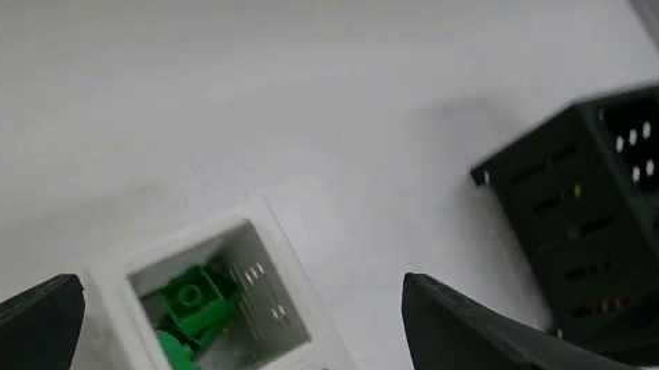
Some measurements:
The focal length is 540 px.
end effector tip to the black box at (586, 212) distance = 38.1 cm
